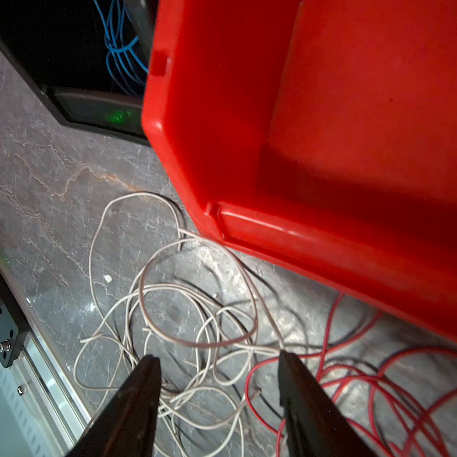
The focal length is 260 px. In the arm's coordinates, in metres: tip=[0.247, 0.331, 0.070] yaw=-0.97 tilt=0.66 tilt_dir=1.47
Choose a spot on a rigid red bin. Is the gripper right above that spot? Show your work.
Rigid red bin: at (366, 135)
Where the gripper would land: (269, 314)
Gap right in the image ≈ 0.044 m
Gap up in the image ≈ 0.086 m
Image right, in the arm's axes = (cos(yaw), sin(yaw)) = (cos(-0.97), sin(-0.97)) = (0.565, -0.825)
Image up, in the arm's axes = (-sin(yaw), cos(yaw)) = (0.825, 0.565)
Move = gap right × image right + gap up × image up = 0.044 × (0.565, -0.825) + 0.086 × (0.825, 0.565) = (0.096, 0.012) m
New position = tip + move = (0.247, 0.331) + (0.096, 0.012) = (0.343, 0.343) m
Distance to move = √(0.096² + 0.012²) = 0.097 m
Lined up (within 0.02 m)? 0.097 ≥ 0.02, so no
